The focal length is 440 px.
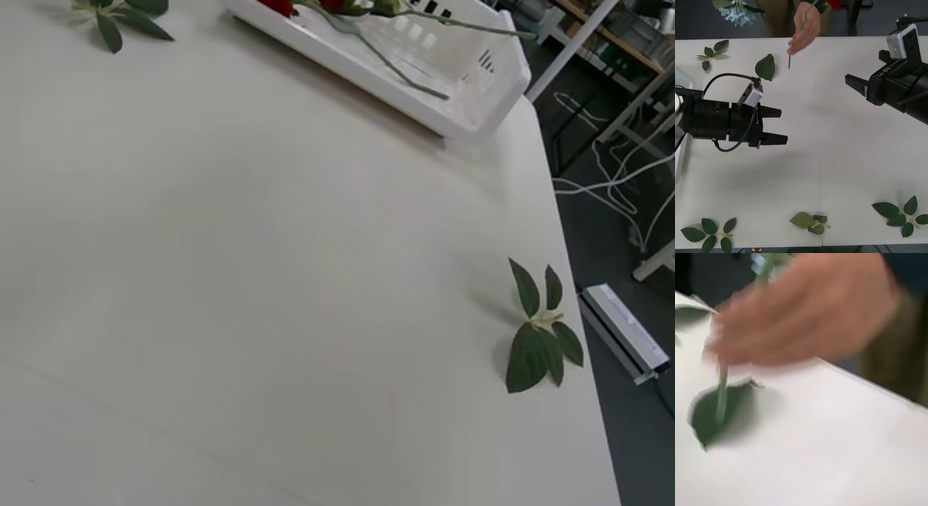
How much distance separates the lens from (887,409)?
52.0 cm

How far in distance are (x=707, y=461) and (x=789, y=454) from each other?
0.090 metres

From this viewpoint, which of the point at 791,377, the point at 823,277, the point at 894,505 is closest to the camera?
the point at 823,277

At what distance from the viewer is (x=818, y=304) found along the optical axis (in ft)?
0.929

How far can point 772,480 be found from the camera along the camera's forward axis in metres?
0.453

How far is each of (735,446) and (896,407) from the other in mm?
196

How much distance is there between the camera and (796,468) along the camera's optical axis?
1.519 ft

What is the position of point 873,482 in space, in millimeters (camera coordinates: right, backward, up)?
(74, -449, -106)

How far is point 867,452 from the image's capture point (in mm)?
476

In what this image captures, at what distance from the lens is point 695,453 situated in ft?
1.570

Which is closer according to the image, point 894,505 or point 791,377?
point 894,505

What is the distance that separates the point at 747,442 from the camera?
0.489 m

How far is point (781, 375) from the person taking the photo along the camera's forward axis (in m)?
0.565

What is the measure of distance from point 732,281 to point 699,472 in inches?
68.50

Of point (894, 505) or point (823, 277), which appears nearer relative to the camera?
point (823, 277)

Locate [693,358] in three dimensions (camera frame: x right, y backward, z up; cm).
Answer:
(-14.8, -59.3, 2.9)

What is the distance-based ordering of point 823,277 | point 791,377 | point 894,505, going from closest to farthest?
point 823,277 < point 894,505 < point 791,377

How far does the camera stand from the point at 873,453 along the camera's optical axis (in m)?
0.474

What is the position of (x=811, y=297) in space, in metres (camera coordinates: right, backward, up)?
(0.006, -0.283, 0.053)

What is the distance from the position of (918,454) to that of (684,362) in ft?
1.067

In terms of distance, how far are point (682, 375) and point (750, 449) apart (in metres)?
0.157

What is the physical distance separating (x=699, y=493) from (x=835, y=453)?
0.150 m

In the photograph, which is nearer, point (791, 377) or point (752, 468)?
point (752, 468)
